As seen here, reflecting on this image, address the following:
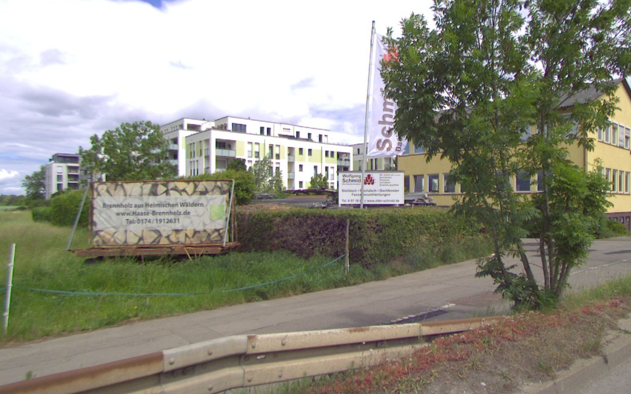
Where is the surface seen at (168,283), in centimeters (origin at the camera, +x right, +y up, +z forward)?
(-362, -206, 1141)

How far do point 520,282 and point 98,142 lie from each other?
4910 cm

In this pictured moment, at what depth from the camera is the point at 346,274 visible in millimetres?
11821

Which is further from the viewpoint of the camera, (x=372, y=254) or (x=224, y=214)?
(x=224, y=214)

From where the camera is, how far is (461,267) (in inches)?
550

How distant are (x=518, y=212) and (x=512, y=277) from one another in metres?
7.97

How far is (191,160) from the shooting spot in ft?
244

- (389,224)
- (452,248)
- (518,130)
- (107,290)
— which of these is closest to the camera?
(518,130)

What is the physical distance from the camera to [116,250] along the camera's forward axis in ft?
47.7

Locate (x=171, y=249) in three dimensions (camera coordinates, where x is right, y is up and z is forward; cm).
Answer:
(-448, -158, 1440)

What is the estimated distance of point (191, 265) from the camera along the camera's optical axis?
13653mm

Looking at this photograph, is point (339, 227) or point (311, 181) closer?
point (339, 227)

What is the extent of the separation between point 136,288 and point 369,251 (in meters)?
6.22

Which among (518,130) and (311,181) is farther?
(311,181)

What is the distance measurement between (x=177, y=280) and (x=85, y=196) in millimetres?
5966

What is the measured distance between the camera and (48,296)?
9.95 metres

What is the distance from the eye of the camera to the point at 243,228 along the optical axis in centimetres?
1766

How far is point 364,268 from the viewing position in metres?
12.9

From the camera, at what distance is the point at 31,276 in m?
12.0

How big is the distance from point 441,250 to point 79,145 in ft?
150

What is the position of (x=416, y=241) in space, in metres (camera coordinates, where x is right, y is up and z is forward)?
(3.32, -1.41, 14.37)

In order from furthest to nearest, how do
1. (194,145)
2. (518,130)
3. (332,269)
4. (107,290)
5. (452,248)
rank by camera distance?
(194,145) > (452,248) > (332,269) > (107,290) > (518,130)

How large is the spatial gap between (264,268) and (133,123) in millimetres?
43556
